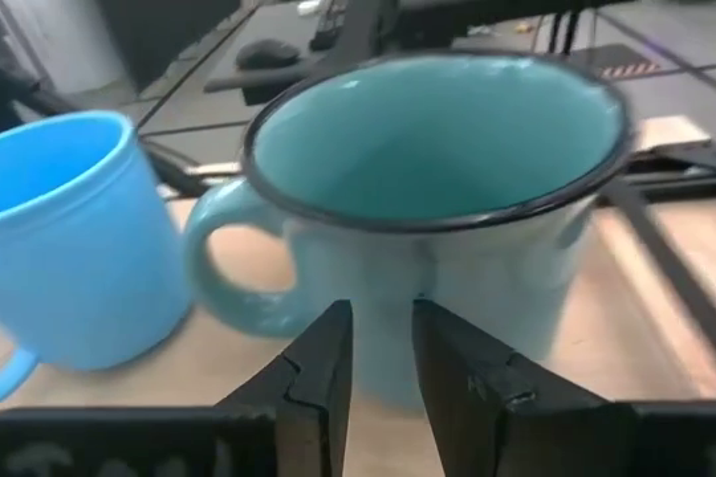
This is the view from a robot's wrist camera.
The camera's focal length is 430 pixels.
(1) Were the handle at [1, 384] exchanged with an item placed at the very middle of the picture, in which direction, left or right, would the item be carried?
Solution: left
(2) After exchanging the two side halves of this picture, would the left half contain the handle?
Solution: no
